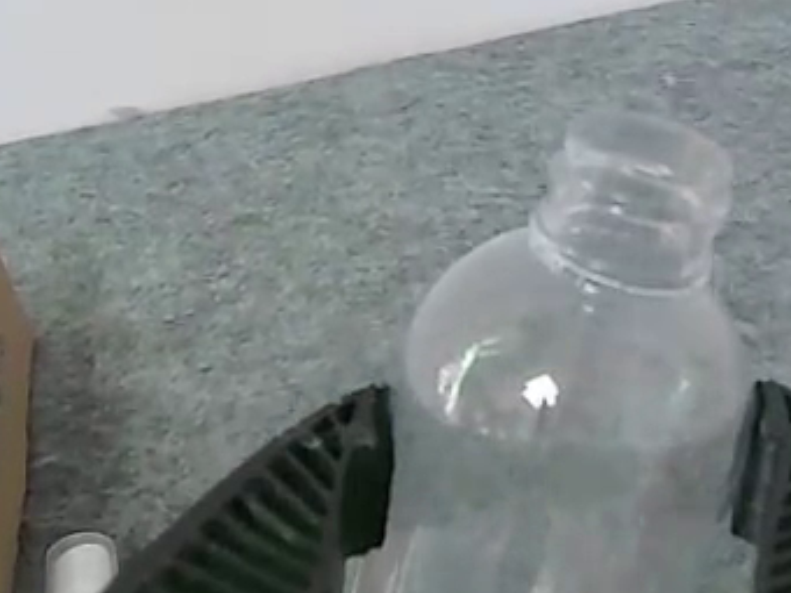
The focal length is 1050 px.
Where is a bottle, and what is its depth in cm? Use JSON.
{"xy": [571, 398], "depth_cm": 12.2}
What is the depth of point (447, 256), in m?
0.37
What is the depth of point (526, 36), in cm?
49.6
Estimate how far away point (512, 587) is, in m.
0.13
